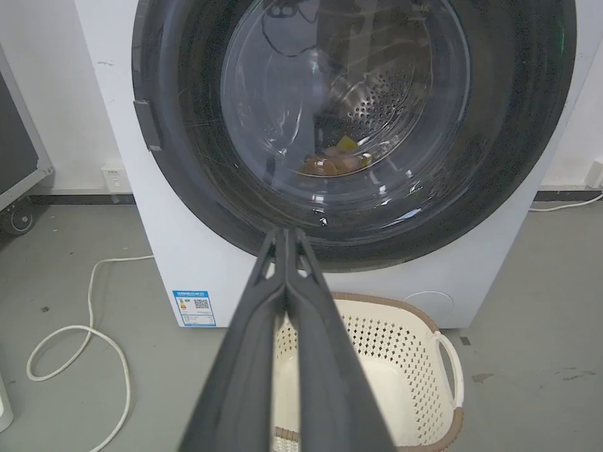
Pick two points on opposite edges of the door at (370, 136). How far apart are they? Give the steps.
Physical span ≈ 47.1 cm
Edge pixels: (158, 136), (549, 136)
Span in pixels = 549 - 158 = 391 px
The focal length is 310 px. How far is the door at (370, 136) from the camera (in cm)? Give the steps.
Depth = focal length · physical span / span in pixels = 310 · 47.1 / 391 = 37.3 cm
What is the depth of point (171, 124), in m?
0.377
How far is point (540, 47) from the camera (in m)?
0.310
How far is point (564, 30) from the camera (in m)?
0.290
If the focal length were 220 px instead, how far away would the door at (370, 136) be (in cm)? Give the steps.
Depth = focal length · physical span / span in pixels = 220 · 47.1 / 391 = 26.5 cm
